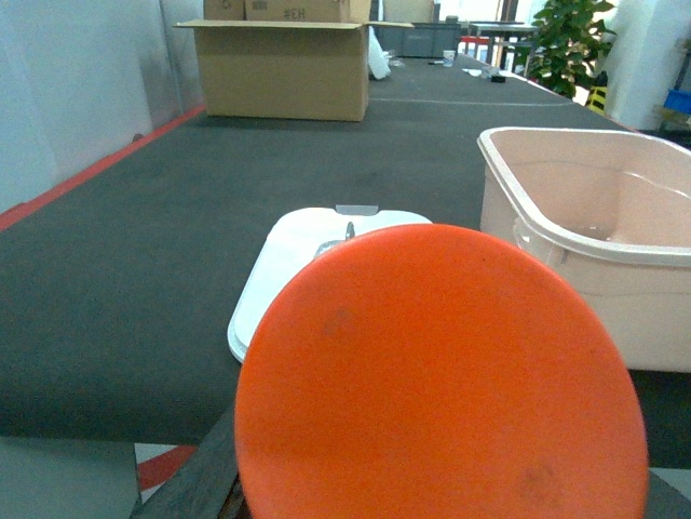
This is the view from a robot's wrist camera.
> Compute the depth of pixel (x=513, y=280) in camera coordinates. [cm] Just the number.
7.0
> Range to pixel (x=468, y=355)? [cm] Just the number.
6.7
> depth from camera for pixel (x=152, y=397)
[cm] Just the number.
39.1
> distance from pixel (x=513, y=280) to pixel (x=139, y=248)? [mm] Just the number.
615
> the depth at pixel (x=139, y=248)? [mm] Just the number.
596
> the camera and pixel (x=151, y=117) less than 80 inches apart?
Yes.
